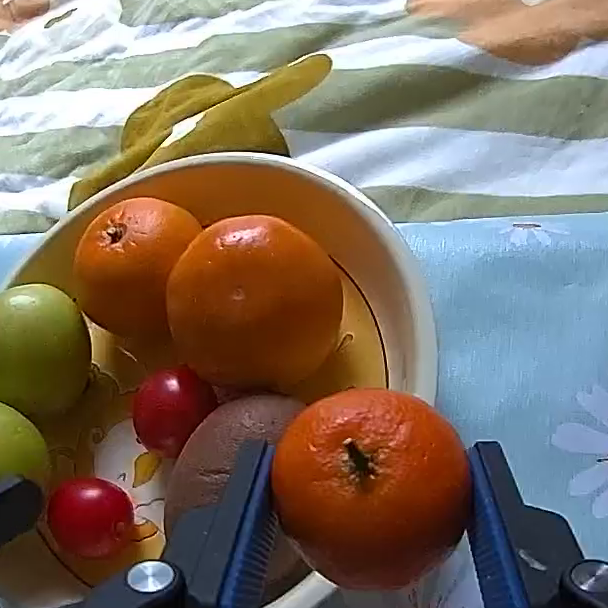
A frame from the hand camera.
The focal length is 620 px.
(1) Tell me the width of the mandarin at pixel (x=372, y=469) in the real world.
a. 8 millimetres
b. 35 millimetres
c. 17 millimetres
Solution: b.
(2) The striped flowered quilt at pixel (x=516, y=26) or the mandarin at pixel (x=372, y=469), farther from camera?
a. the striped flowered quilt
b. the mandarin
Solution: a.
